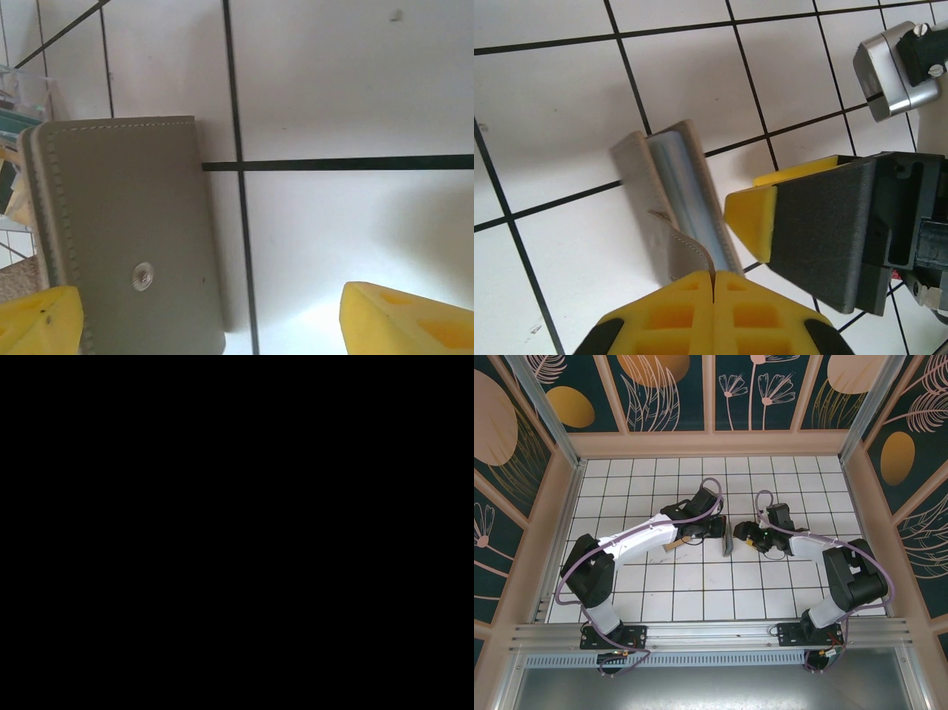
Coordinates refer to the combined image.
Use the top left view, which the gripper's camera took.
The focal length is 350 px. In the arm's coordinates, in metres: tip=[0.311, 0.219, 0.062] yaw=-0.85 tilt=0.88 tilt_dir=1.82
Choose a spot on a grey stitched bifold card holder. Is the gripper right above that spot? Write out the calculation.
Grey stitched bifold card holder: at (118, 223)
Where the gripper would land: (311, 256)
Offset right in the image ≈ -0.041 m
Offset up in the image ≈ 0.016 m
Image right, in the arm's axes = (cos(yaw), sin(yaw)) = (cos(-0.85), sin(-0.85)) = (0.660, -0.751)
Image up, in the arm's axes = (-sin(yaw), cos(yaw)) = (0.751, 0.660)
Move = offset right * image right + offset up * image up = -0.041 * (0.660, -0.751) + 0.016 * (0.751, 0.660) = (-0.015, 0.041) m
Target = tip + move = (0.311, 0.219) + (-0.015, 0.041) = (0.296, 0.260) m
Length of the move = sqrt((-0.015)^2 + 0.041^2) = 0.044 m
Lined up (within 0.02 m)? 0.044 >= 0.02, so no
